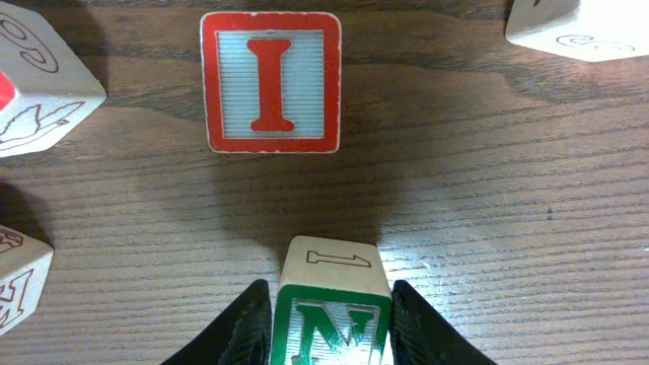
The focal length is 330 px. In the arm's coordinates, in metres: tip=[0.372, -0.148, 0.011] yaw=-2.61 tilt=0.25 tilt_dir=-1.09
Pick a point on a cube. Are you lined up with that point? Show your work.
Cube: pixel (335, 298)
Spot straight below the gripper: (323, 299)
Offset right in the picture ≈ 0.003 m
Offset up in the picture ≈ 0.007 m
Picture right, in the arm's axes = (cos(yaw), sin(yaw)) = (cos(-2.61), sin(-2.61)) = (-0.862, -0.507)
Picture up, in the arm's axes = (-sin(yaw), cos(yaw)) = (0.507, -0.862)
Move = offset right × picture right + offset up × picture up = 0.003 × (-0.862, -0.507) + 0.007 × (0.507, -0.862) = (0.001, -0.008) m
New position = tip + move = (0.372, -0.148) + (0.001, -0.008) = (0.373, -0.156) m
Distance to move = √(0.001² + (-0.008)²) = 0.008 m
Lined up (within 0.02 m)? 0.008 < 0.02, so yes
